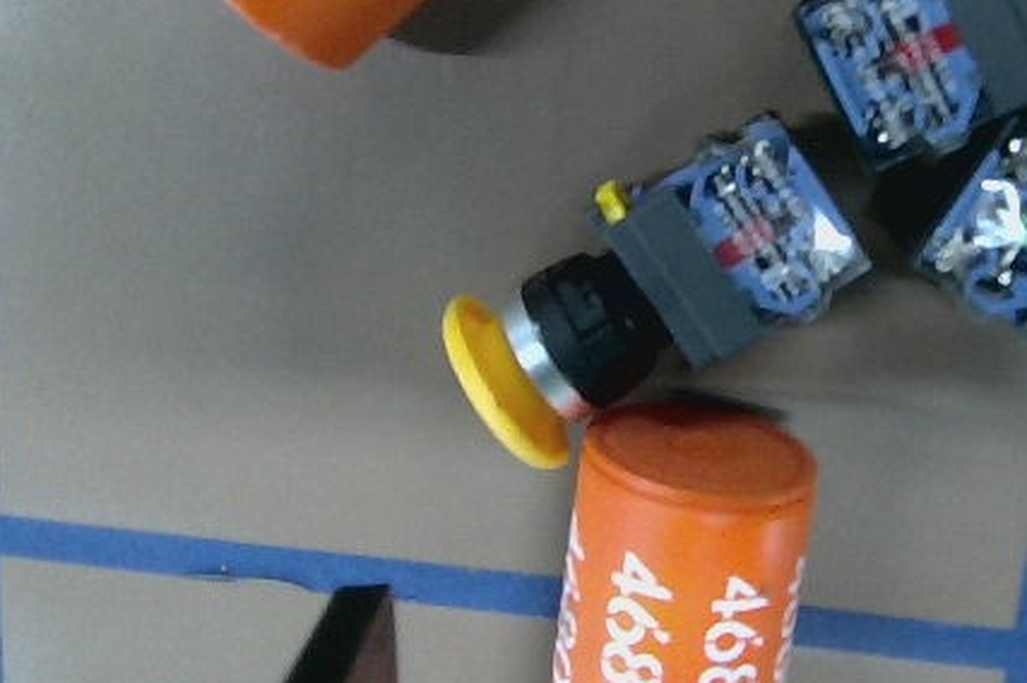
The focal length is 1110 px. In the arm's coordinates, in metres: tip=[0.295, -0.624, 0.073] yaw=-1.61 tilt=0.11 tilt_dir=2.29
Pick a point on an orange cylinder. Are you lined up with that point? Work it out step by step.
Orange cylinder: pixel (681, 604)
Spot straight below the gripper: (738, 479)
Error right in the image ≈ -0.010 m
Error up in the image ≈ -0.020 m
Image right, in the arm's axes = (cos(yaw), sin(yaw)) = (cos(-1.61), sin(-1.61)) = (-0.039, -0.999)
Image up, in the arm's axes = (-sin(yaw), cos(yaw)) = (0.999, -0.039)
Move = error right × image right + error up × image up = -0.010 × (-0.039, -0.999) + (-0.020) × (0.999, -0.039) = (-0.020, 0.011) m
Target = tip + move = (0.295, -0.624) + (-0.020, 0.011) = (0.275, -0.613) m
Distance to move = √((-0.020)² + 0.011²) = 0.023 m
Lined up (within 0.02 m)? 0.023 ≥ 0.02, so no
